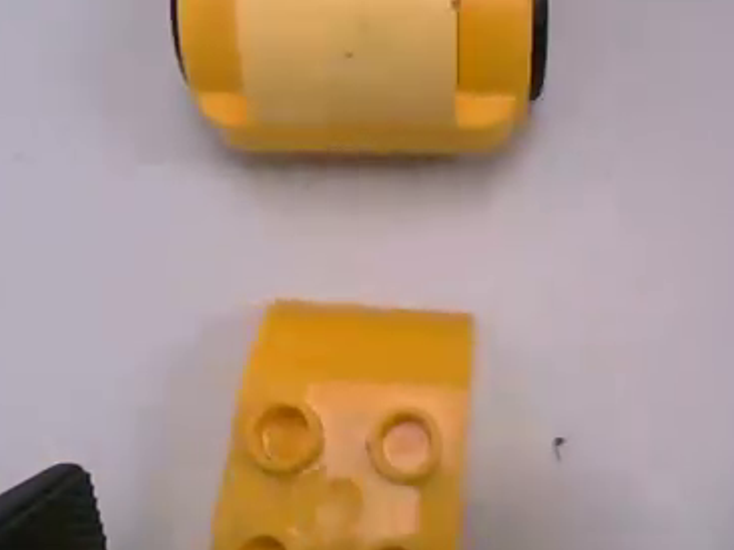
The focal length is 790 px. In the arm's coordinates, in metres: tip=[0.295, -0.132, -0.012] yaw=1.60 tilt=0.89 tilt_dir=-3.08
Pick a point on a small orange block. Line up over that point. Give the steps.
Small orange block: pixel (337, 514)
Going straight down, the gripper lands at: (479, 509)
Gap right in the picture ≈ -0.018 m
Gap up in the picture ≈ 0.000 m
Picture right, in the arm's axes = (cos(yaw), sin(yaw)) = (cos(1.60), sin(1.60)) = (-0.029, 1.000)
Picture up, in the arm's axes = (-sin(yaw), cos(yaw)) = (-1.000, -0.029)
Move = gap right × picture right + gap up × picture up = -0.018 × (-0.029, 1.000) + 0.000 × (-1.000, -0.029) = (0.001, -0.018) m
Target = tip + move = (0.295, -0.132) + (0.001, -0.018) = (0.296, -0.150) m
Distance to move = √(0.001² + (-0.018)²) = 0.018 m
Lined up before moving (within 0.02 m)? 0.018 < 0.02, so yes
